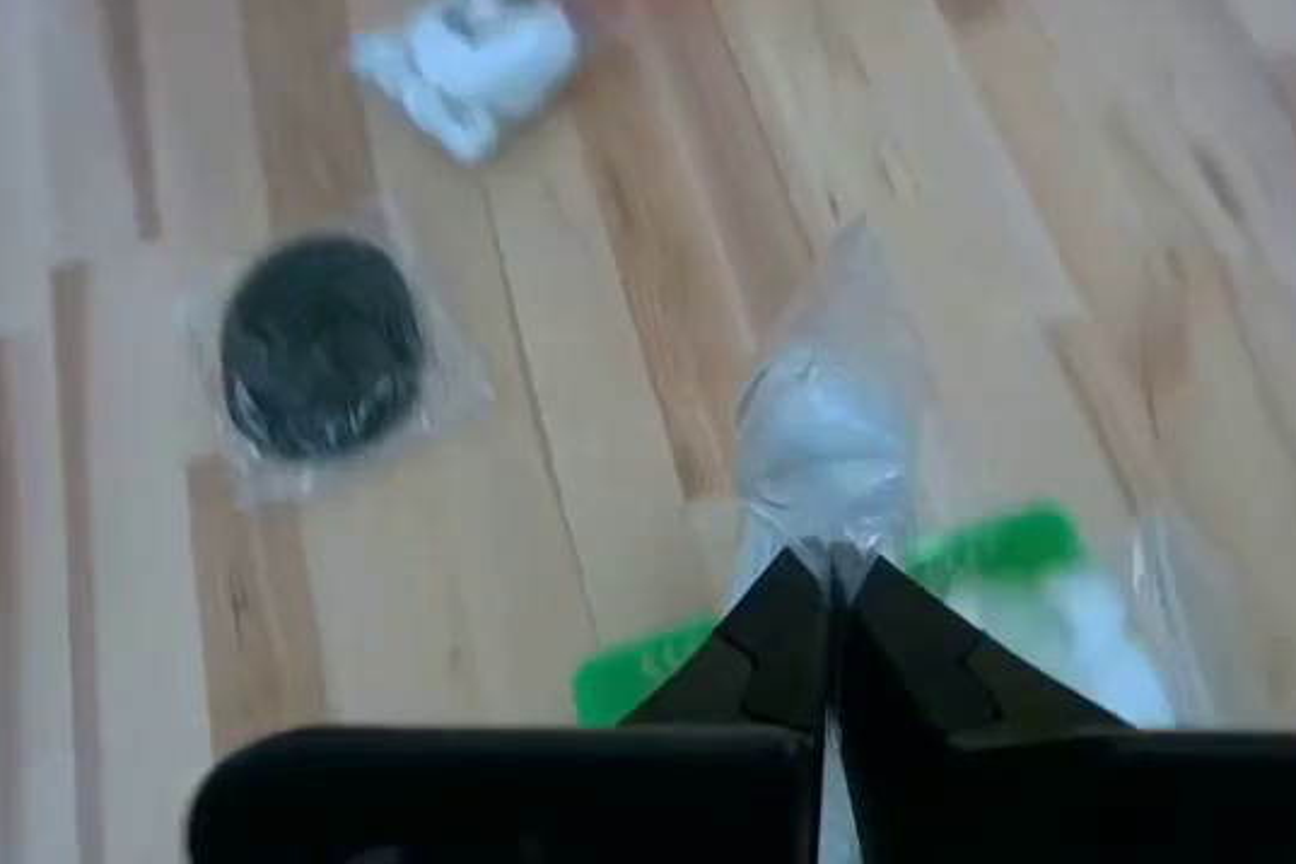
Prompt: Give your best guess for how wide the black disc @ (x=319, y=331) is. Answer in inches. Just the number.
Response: 3.0

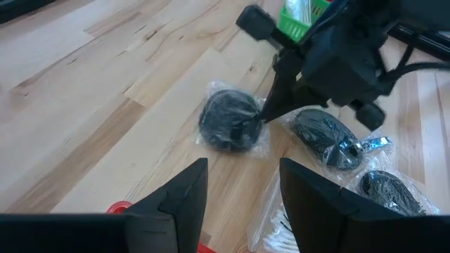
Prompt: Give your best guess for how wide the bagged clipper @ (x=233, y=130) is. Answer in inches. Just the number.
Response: 3.3

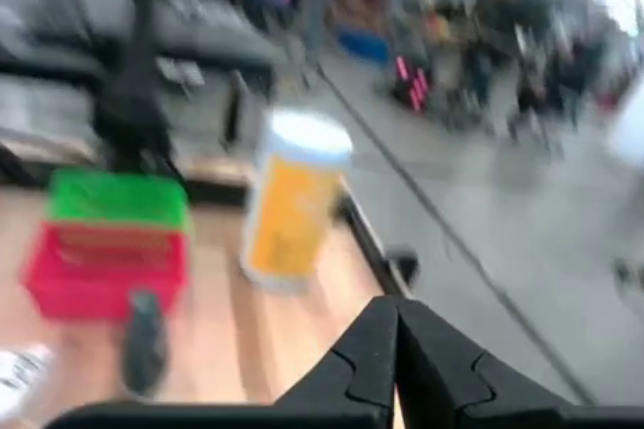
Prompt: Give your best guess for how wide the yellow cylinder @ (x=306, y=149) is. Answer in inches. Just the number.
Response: 4.1

